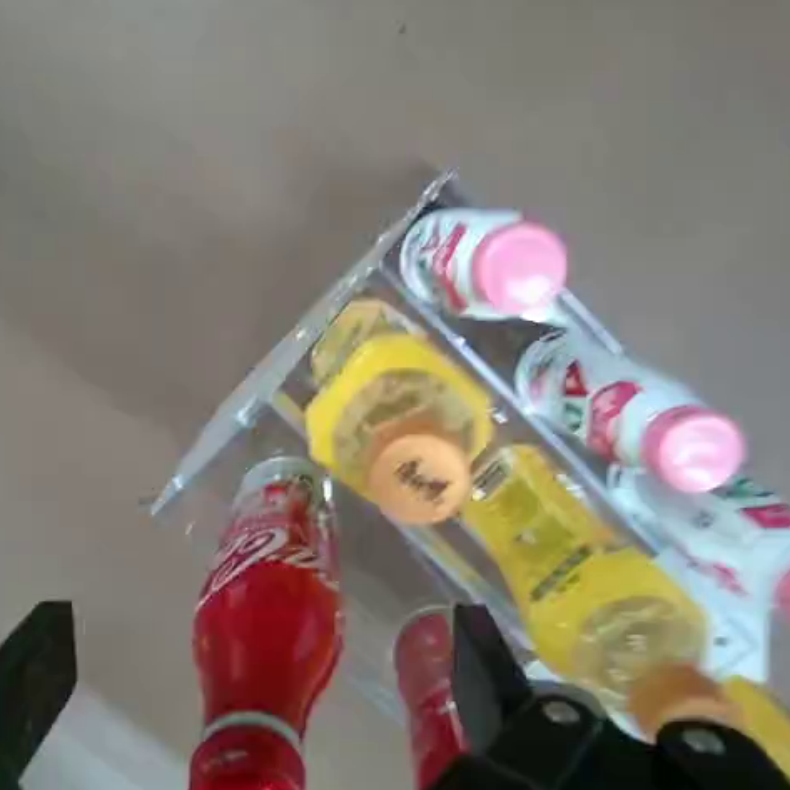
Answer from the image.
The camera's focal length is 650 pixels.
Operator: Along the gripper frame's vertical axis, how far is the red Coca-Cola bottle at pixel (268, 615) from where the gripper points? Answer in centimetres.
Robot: down by 0.5
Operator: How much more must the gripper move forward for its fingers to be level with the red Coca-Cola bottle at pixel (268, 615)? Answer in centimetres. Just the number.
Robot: 1.0
